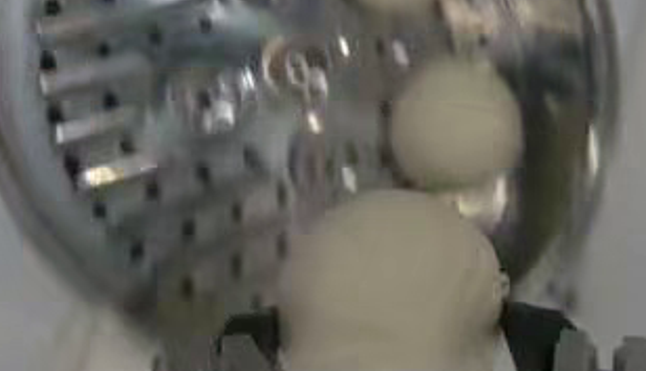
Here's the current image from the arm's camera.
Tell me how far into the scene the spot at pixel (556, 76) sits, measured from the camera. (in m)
Close to 0.34 meters.

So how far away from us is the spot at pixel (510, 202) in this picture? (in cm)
It's 34 centimeters away.

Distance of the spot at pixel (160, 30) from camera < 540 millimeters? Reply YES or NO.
YES

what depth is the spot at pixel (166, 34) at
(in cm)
33 centimeters, roughly.

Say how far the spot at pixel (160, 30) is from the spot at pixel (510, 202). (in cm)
That's roughly 19 centimeters.

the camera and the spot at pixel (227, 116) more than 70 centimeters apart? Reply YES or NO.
NO

